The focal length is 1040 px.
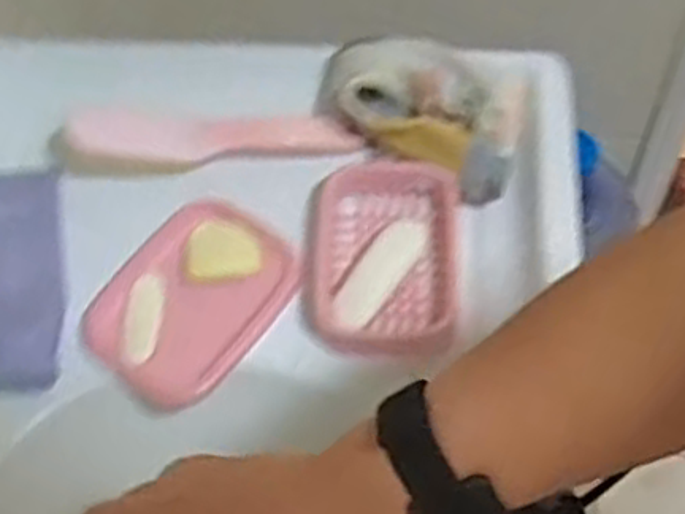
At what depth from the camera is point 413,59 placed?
0.676 m

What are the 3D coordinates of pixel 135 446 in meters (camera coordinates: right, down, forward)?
(-0.122, 0.112, 0.612)

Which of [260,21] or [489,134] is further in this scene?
[260,21]

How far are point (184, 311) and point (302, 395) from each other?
89 mm

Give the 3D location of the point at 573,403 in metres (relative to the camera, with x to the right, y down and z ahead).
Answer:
(0.083, 0.053, 0.374)

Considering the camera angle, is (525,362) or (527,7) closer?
(525,362)

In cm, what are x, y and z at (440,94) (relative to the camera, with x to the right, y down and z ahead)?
(6.3, -10.5, 67.3)

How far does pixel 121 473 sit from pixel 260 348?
0.362 ft

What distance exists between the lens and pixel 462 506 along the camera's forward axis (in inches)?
17.25

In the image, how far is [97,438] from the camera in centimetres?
60.8

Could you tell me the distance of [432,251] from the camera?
0.669 metres

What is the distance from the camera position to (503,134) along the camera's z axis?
681 millimetres

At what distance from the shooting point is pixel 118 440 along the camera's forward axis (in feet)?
2.004

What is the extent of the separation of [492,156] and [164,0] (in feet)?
2.071

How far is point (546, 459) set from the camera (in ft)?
1.269

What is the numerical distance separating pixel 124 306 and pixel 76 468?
4.08 inches

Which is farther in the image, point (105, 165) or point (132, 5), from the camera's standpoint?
point (132, 5)

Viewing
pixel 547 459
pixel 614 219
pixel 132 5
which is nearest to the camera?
pixel 547 459

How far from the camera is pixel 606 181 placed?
1313 millimetres

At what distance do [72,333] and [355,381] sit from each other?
17.4cm

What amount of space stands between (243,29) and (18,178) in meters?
0.554

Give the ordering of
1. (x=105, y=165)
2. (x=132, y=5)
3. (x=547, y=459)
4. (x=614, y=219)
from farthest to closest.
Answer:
1. (x=614, y=219)
2. (x=132, y=5)
3. (x=105, y=165)
4. (x=547, y=459)

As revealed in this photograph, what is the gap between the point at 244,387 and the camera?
24.87 inches
